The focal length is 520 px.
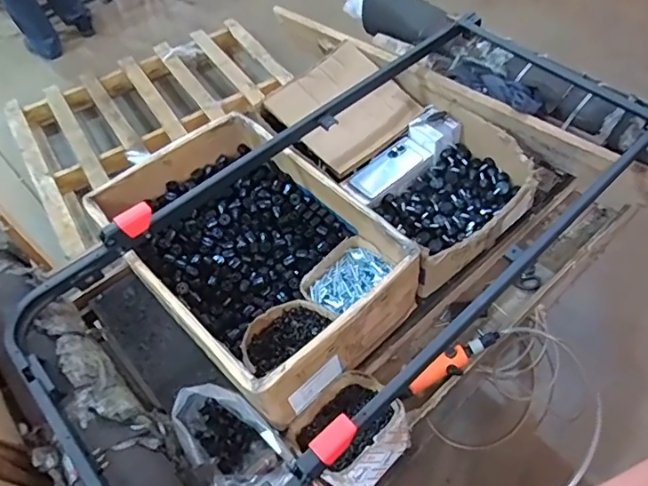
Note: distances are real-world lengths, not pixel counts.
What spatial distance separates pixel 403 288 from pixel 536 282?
0.328 m

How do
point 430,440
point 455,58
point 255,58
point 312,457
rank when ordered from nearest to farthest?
point 312,457
point 455,58
point 430,440
point 255,58

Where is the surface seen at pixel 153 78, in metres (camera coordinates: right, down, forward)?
(-0.838, -0.821, 2.696)

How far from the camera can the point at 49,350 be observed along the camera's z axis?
0.778 m

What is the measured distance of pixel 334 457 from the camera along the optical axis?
23.37 inches

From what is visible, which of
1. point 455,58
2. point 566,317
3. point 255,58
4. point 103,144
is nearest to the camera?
point 455,58

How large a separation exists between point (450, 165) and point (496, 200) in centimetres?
13.0

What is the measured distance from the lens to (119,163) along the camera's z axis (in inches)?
87.57

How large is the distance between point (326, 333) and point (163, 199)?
1.605 ft

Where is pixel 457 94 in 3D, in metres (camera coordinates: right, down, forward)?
(0.287, -0.318, 1.081)

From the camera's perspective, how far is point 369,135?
3.651 feet

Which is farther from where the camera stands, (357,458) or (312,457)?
(357,458)

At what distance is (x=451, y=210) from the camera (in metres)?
1.039

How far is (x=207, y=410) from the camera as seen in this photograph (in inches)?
34.81

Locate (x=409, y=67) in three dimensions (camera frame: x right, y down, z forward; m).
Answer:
(0.196, -0.396, 1.154)

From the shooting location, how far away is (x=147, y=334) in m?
1.006

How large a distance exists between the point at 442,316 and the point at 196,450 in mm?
494

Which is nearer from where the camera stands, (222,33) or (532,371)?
(532,371)

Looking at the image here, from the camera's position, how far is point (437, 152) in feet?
3.600

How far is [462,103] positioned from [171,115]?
1568mm

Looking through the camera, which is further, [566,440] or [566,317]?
[566,317]

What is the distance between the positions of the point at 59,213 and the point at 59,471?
1.542 metres

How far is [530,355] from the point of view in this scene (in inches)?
60.51
